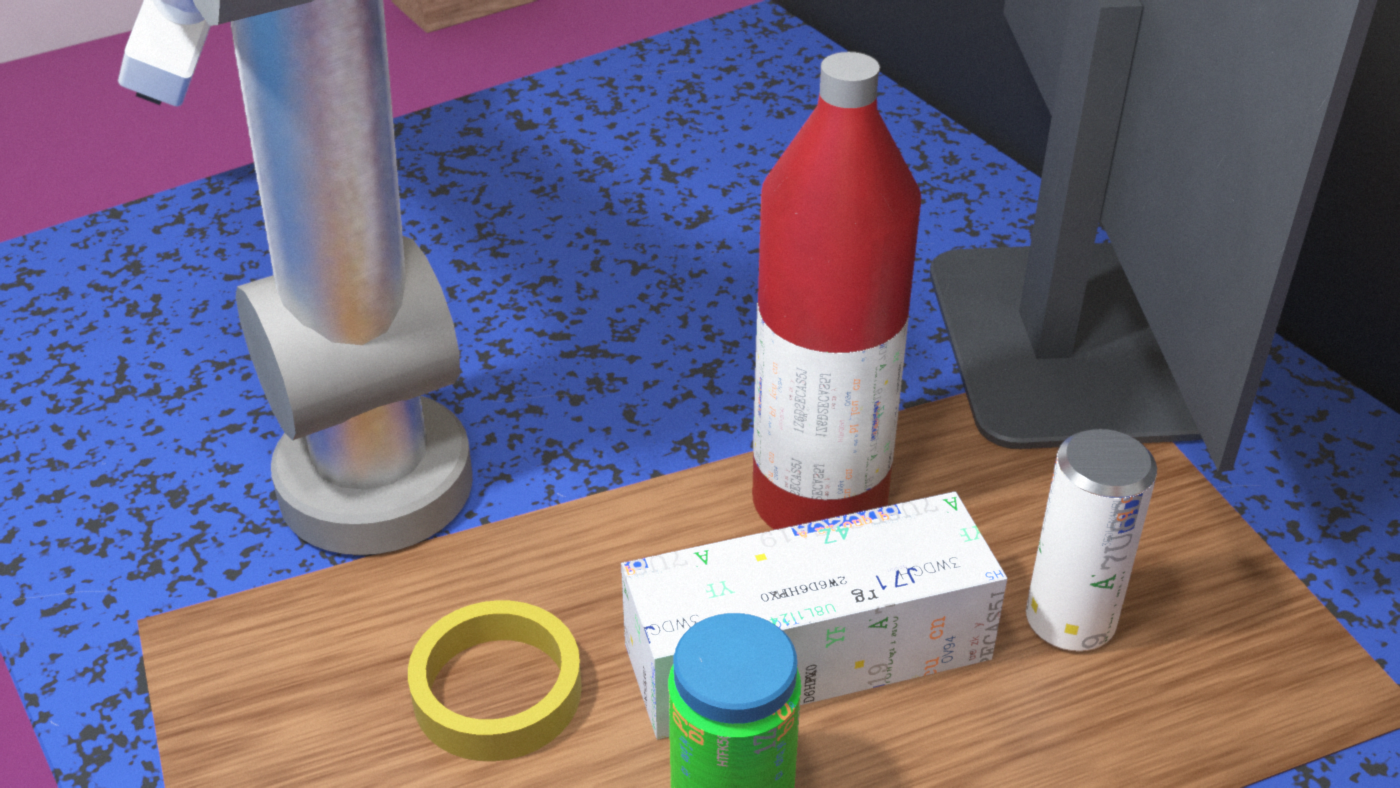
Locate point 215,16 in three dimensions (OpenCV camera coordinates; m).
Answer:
(-0.216, -0.168, 0.697)

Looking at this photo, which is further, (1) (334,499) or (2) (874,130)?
(1) (334,499)

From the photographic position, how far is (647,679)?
2.816 feet

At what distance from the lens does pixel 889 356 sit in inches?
35.28

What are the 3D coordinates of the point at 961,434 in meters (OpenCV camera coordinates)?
(0.177, 0.027, 1.057)

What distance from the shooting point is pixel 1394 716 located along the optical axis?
2.885 ft

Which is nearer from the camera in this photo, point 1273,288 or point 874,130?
point 1273,288

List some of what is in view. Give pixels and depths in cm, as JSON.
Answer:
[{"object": "monitor", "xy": [1177, 205], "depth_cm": 88.9}, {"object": "bottle", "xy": [832, 306], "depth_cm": 85.7}]

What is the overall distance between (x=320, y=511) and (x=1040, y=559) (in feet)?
1.413

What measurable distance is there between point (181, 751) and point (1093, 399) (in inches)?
24.53

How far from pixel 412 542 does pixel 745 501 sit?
8.37 inches

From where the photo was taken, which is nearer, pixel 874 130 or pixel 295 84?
pixel 295 84

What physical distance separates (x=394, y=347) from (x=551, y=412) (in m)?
0.196

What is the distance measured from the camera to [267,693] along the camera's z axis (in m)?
0.891

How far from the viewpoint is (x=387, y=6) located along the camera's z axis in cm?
285.8

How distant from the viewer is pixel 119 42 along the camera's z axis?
2.755 meters

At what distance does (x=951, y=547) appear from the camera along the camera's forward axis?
34.67 inches

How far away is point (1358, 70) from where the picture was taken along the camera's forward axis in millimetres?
1012
